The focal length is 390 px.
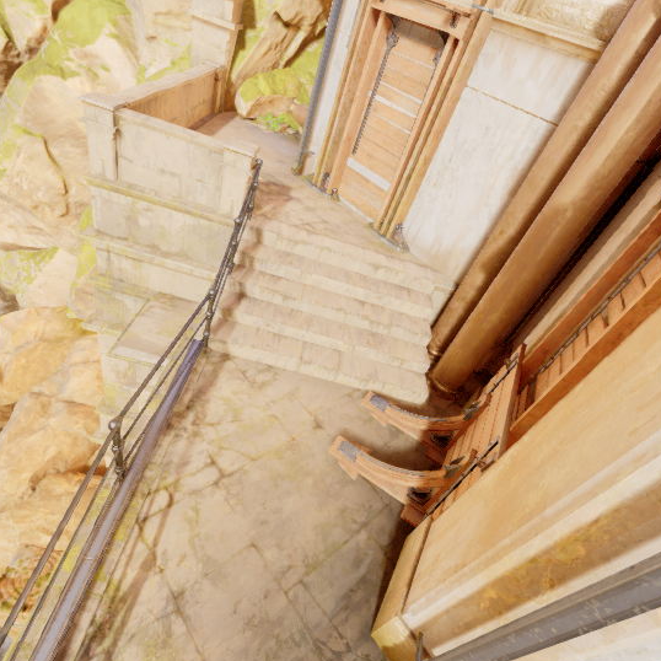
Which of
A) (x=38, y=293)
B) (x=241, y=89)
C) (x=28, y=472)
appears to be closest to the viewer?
(x=28, y=472)

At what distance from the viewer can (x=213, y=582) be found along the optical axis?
3.51 m

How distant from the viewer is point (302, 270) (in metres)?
6.42

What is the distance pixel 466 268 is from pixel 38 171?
42.1 ft

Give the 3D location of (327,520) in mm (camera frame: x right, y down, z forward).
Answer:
(-37, 2105, 4286)

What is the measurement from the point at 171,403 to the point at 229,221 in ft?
10.8

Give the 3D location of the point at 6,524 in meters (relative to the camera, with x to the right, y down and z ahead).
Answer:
(-7.79, 4.66, 9.13)

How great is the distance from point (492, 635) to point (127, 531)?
315 centimetres

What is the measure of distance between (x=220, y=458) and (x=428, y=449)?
110 inches

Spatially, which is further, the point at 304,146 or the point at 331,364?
the point at 304,146

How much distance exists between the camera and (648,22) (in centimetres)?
426

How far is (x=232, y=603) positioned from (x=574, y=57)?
295 inches

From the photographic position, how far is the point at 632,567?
1.66 m

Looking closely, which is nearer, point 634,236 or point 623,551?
point 623,551

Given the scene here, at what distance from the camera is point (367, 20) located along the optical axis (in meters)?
7.02

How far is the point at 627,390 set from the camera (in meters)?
2.10

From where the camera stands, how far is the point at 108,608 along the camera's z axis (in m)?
3.15

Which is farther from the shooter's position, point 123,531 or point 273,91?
point 273,91

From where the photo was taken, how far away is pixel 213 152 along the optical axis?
609 cm

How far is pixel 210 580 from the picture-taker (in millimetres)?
3522

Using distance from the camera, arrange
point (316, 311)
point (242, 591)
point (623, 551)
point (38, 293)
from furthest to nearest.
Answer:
1. point (38, 293)
2. point (316, 311)
3. point (242, 591)
4. point (623, 551)

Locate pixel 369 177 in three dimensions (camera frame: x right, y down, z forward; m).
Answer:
(0.78, -3.09, 8.11)

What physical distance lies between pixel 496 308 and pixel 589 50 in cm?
337
